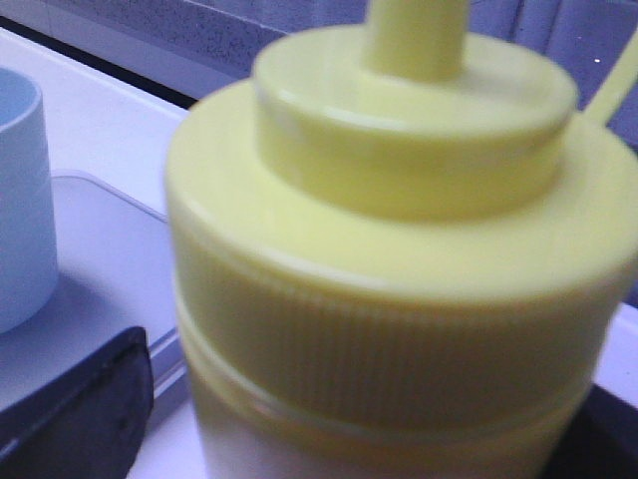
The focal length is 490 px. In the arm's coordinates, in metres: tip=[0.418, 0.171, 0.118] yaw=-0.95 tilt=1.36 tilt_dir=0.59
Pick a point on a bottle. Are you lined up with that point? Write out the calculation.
Bottle: at (399, 250)
Spot straight below the gripper: (328, 362)
Gap right in the image ~ 0.002 m
Gap up in the image ~ -0.032 m, ignoring height (the point only appears above the landing spot because of the viewpoint)
Image right, in the arm's axes = (cos(yaw), sin(yaw)) = (cos(-0.95), sin(-0.95)) = (0.582, -0.813)
Image up, in the arm's axes = (-sin(yaw), cos(yaw)) = (0.813, 0.582)
Move = gap right * image right + gap up * image up = 0.002 * (0.582, -0.813) + (-0.032) * (0.813, 0.582) = (-0.025, -0.020) m
Goal = tip + move = (0.418, 0.171) + (-0.025, -0.020) = (0.393, 0.151) m
Length of the move = sqrt((-0.025)**2 + (-0.020)**2) = 0.032 m
Lined up (within 0.02 m)? 0.032 >= 0.02, so no
